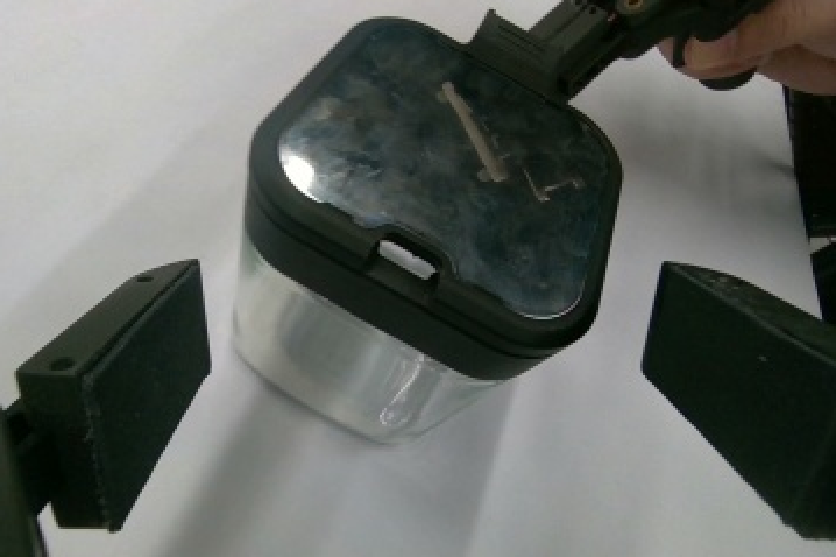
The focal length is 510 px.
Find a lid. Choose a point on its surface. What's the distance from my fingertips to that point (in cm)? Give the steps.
Where the fingertips would meet: at (420, 306), depth ≈ 11.2 cm
Lid: at (427, 171), depth ≈ 10.1 cm
Forward = object depth - fingertip depth = 10.1 - 11.2 = -1.1 cm
Right of the fingertips ≈ 0.0 cm
Down from the fingertips ≈ -2.8 cm
Distance = √(forward² + right² + down²) = √((-1.1)² + 0.0² + (-2.8)²) = 3.0 cm
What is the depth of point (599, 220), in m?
0.107
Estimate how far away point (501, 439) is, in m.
0.168
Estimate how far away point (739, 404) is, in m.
0.072
